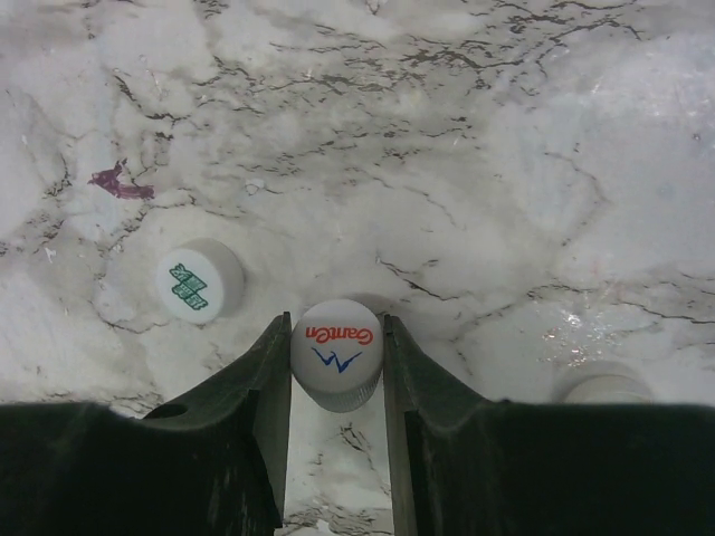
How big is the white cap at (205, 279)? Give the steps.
Actual size ≈ 3.1 cm
Edges: (159, 294), (241, 268)
Size in the image = √((241 - 159)² + (294 - 268)²) = 86 px
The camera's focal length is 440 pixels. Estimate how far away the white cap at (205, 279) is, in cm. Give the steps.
Depth = focal length × actual size / size in the image = 440 × 3.1 / 86 = 15.9 cm
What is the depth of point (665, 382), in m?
0.136
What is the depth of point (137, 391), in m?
0.193
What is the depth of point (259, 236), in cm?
15.6
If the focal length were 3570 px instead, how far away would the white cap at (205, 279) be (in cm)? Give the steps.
Depth = focal length × actual size / size in the image = 3570 × 3.1 / 86 = 128.7 cm
